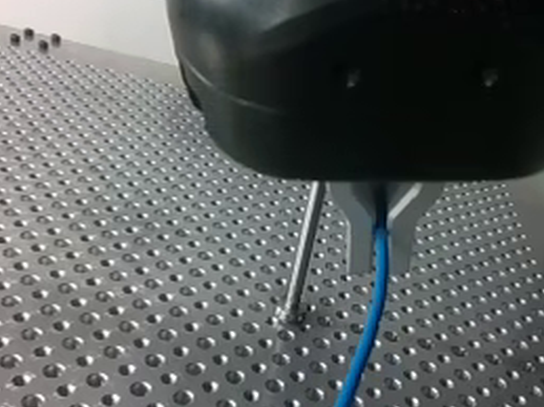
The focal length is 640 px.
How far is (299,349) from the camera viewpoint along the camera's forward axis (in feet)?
1.12

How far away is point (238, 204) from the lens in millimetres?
470

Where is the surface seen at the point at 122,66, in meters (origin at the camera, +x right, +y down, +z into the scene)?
(-0.155, -0.143, 0.694)

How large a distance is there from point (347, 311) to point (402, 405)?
0.08 m

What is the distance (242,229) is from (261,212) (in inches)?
1.17

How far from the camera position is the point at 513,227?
51.6 centimetres

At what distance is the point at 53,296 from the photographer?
34.6cm

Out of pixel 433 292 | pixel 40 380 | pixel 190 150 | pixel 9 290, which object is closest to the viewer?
pixel 40 380

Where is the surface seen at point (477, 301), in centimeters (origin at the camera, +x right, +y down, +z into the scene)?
(13.7, 6.5, 41.3)

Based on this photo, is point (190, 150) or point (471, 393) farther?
point (190, 150)

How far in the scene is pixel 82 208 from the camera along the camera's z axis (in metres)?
0.43

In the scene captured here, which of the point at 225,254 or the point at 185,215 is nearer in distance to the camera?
the point at 225,254

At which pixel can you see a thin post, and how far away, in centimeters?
(301,254), 34.2 centimeters

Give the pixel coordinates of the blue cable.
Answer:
[353, 376]

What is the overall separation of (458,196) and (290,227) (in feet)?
0.60

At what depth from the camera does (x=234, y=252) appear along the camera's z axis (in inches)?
16.21

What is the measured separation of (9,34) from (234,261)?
0.45 meters

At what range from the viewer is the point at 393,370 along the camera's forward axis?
0.34 m

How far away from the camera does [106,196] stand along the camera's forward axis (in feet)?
1.47
